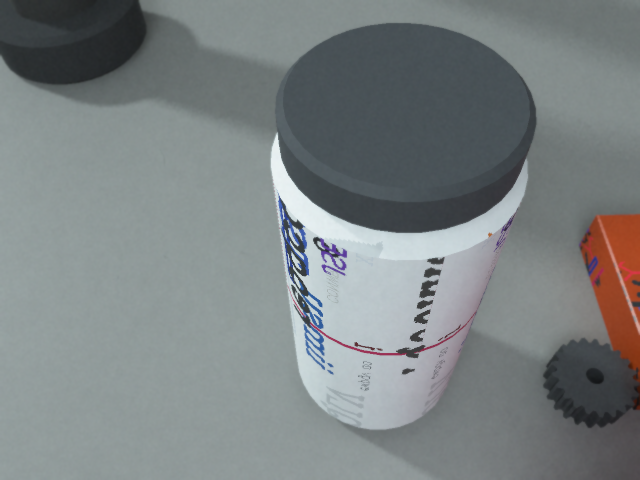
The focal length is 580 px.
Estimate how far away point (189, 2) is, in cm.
42.5
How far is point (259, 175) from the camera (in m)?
0.325
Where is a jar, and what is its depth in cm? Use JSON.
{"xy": [394, 209], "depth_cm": 12.5}
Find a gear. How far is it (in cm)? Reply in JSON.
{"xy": [585, 395], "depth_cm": 23.4}
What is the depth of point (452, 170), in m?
0.124
